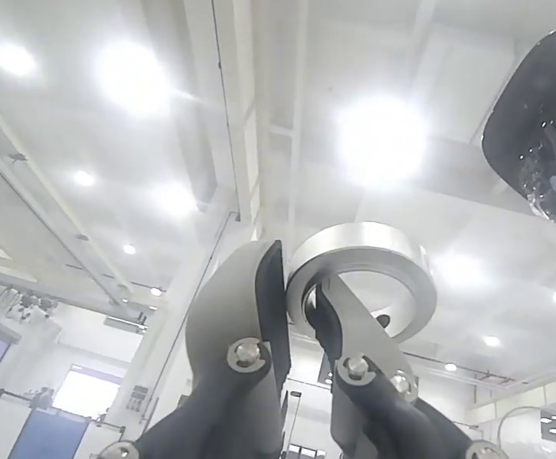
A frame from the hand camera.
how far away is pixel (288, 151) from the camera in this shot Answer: 231.6 inches.
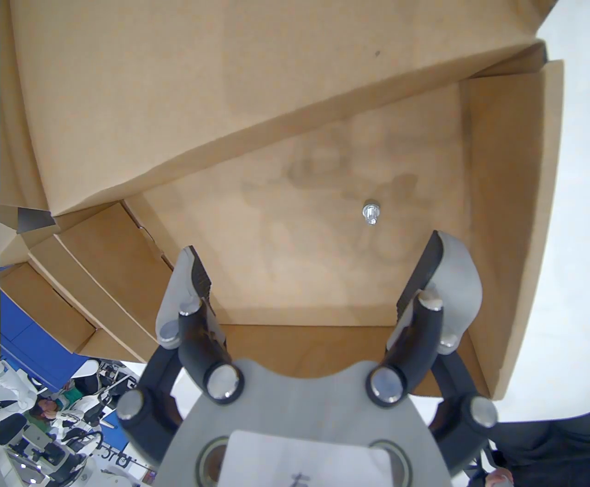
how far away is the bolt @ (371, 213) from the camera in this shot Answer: 6.1 inches.
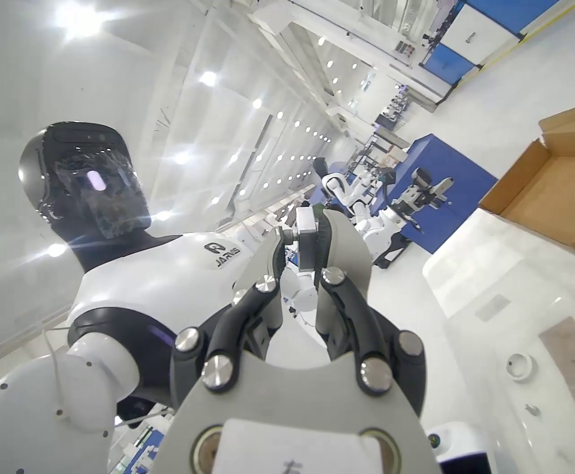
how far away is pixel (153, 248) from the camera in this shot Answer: 14.4 inches.
